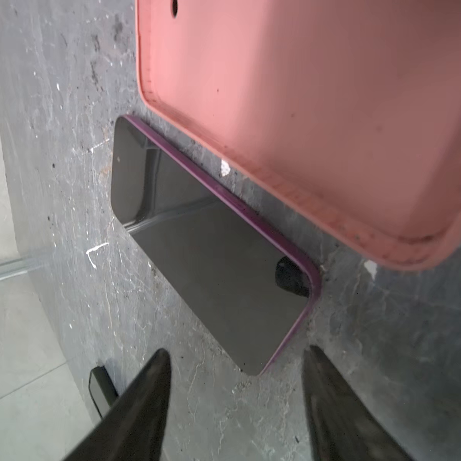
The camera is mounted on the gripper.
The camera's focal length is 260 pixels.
Query: Q: in the end effector's frame, how should the end effector translate to align with the purple phone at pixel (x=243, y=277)? Write numbers in words.
Result: Zero centimetres to the right / one centimetre up.
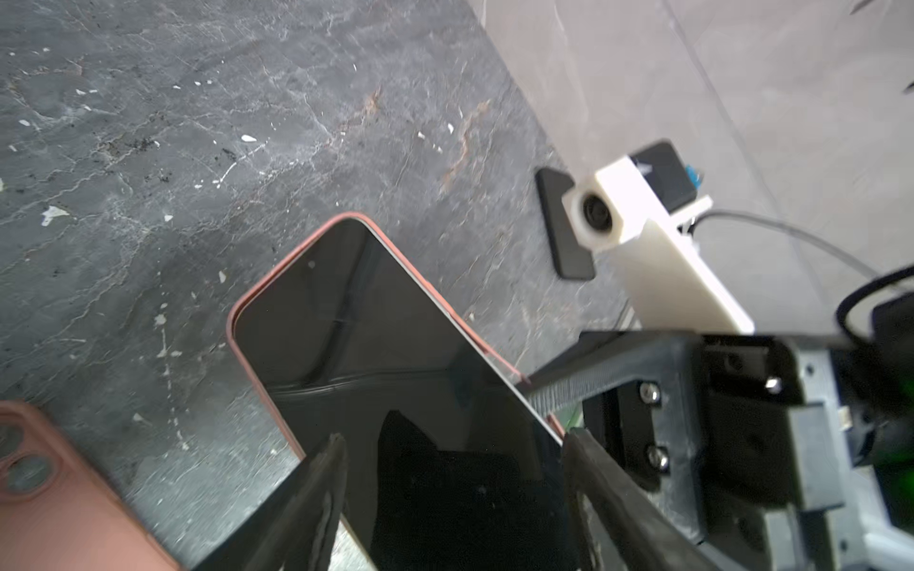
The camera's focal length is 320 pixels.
Query: Q: in the end effector's frame, how should the end effector translate to align with the salmon-pink phone case at pixel (x=77, y=524)? Write numbers in words.
Result: Seventeen centimetres to the left / seven centimetres down.
